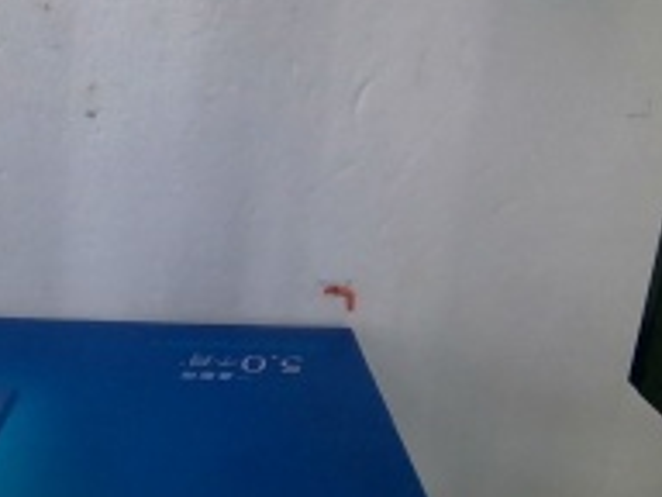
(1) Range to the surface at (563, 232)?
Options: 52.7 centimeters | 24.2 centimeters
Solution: 24.2 centimeters
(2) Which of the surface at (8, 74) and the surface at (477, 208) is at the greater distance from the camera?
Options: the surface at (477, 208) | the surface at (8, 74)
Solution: the surface at (477, 208)
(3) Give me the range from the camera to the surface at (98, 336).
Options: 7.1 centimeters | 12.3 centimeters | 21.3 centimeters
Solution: 21.3 centimeters
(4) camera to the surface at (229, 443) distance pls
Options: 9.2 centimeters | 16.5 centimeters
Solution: 16.5 centimeters
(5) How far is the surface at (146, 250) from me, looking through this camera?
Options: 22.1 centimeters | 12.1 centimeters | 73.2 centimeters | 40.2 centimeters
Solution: 22.1 centimeters
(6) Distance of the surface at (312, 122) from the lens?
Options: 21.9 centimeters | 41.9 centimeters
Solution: 21.9 centimeters
